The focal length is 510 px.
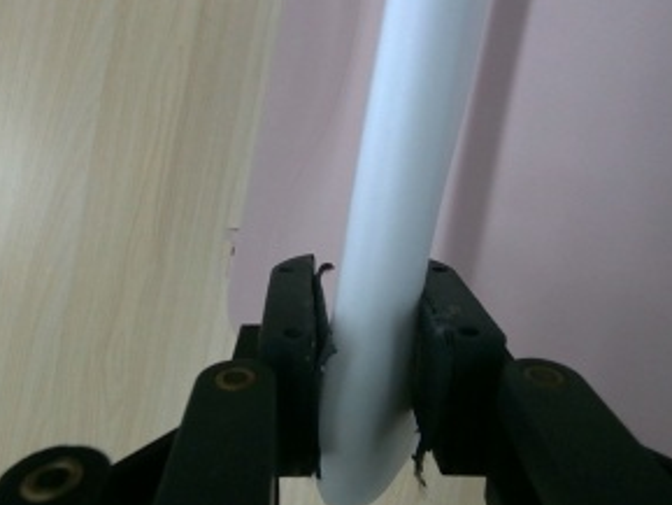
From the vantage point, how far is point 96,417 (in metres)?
0.35

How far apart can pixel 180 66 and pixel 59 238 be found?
0.483 ft

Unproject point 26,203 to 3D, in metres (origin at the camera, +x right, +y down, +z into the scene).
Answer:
(-0.221, -0.035, 0.352)

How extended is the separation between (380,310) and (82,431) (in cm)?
34.5

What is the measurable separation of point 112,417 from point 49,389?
2.07 inches

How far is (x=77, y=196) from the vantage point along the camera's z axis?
0.35m

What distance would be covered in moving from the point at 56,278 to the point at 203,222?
0.387 ft

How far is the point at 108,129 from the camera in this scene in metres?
0.34

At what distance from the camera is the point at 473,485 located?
0.31m

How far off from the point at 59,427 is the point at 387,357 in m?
0.35

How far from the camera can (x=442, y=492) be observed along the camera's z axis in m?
0.31

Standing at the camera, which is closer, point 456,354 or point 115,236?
point 456,354

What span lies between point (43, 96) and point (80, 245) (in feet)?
0.36

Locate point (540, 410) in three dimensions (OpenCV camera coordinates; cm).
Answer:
(2.6, 2.1, 6.6)

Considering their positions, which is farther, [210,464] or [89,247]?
[89,247]

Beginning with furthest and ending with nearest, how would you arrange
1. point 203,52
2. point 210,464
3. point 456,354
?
point 203,52, point 456,354, point 210,464

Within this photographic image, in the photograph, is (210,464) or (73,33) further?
(73,33)

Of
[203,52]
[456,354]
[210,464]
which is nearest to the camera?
[210,464]

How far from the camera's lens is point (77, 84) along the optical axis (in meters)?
0.34

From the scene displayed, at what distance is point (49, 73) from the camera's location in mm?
347

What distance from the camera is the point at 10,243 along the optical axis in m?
0.35

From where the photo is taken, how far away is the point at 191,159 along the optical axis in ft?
1.09

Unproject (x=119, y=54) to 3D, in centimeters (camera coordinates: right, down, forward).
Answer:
(-14.7, -13.4, 33.9)
